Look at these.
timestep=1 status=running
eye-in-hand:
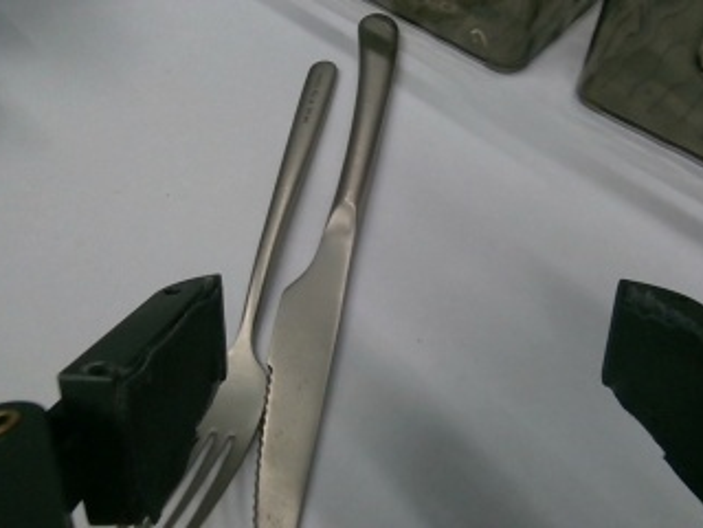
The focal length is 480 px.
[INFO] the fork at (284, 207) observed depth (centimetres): 17.7
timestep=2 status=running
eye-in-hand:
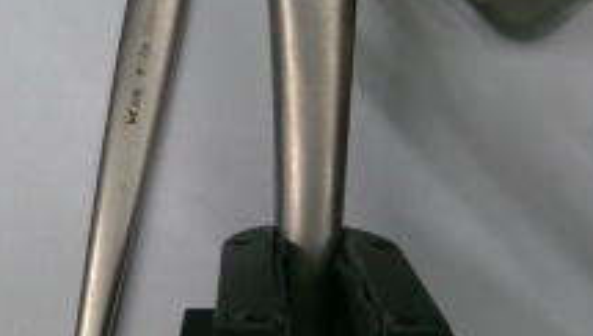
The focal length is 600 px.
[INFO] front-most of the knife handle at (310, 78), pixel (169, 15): knife handle at (310, 78)
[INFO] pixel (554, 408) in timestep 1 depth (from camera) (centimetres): 13.1
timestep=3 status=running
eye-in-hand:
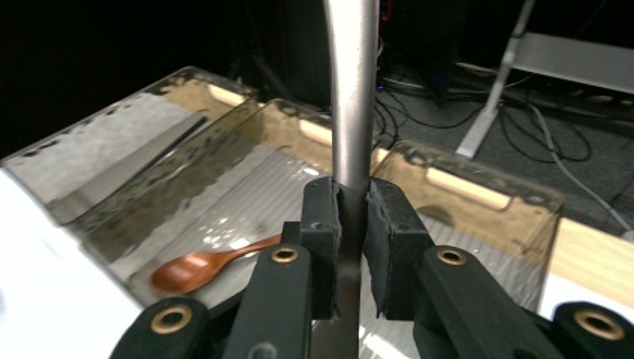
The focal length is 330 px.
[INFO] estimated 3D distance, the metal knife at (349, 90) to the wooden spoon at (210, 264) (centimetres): 28.3
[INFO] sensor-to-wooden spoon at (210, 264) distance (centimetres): 32.0
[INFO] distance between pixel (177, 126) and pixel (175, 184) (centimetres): 18.2
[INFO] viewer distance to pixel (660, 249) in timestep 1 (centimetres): 14.7
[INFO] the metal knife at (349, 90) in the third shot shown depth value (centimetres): 8.3
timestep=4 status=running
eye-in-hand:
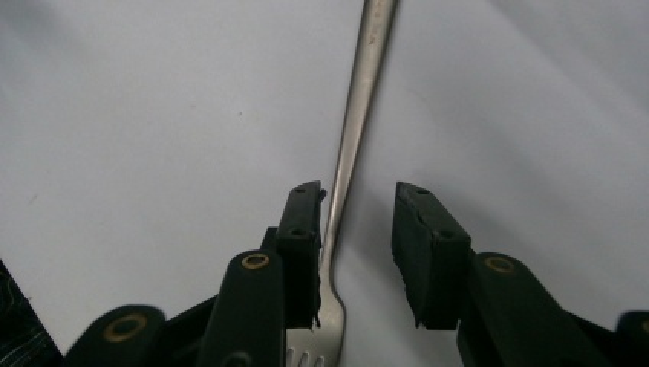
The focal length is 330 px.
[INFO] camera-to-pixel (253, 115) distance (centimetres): 13.5
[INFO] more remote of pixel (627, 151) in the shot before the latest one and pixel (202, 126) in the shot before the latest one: pixel (627, 151) in the shot before the latest one
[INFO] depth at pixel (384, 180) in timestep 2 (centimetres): 13.5
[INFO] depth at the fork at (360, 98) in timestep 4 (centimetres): 12.7
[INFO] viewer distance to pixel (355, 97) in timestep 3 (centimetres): 8.4
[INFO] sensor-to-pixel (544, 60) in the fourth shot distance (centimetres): 11.7
